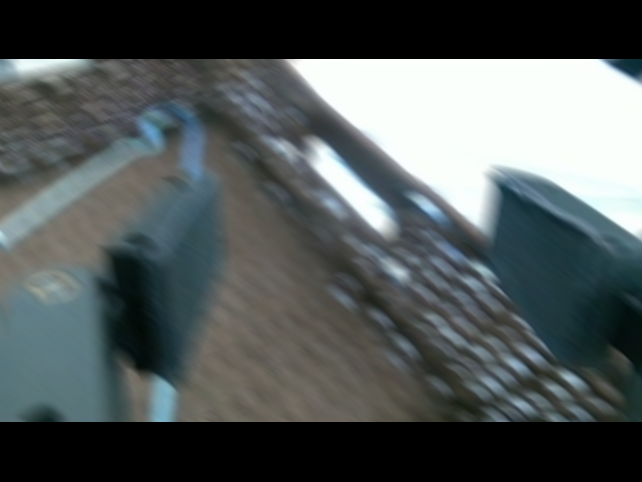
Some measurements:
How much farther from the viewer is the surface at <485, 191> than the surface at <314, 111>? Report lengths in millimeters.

129 mm.

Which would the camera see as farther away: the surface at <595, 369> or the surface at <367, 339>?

The surface at <367, 339>.

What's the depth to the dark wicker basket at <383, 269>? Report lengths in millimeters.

249 mm.

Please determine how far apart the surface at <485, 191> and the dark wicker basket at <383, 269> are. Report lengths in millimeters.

186 mm.

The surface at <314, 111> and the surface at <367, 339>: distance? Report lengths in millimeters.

143 mm.

